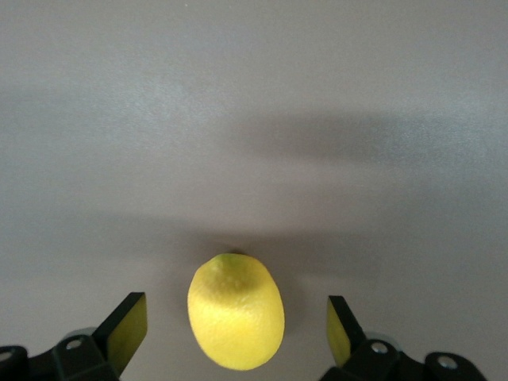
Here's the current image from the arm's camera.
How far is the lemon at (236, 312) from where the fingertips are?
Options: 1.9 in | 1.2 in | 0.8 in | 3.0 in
0.8 in
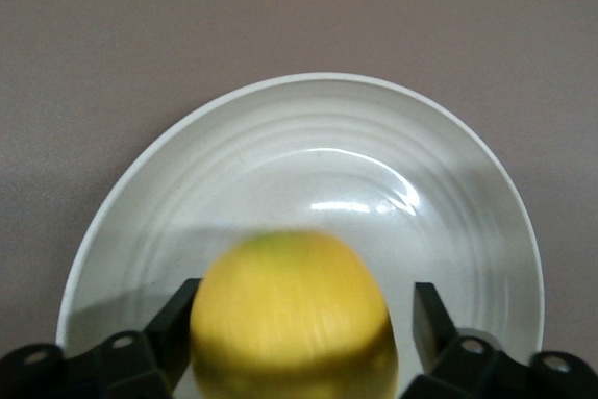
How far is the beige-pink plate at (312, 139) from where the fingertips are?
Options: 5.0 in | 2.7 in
2.7 in
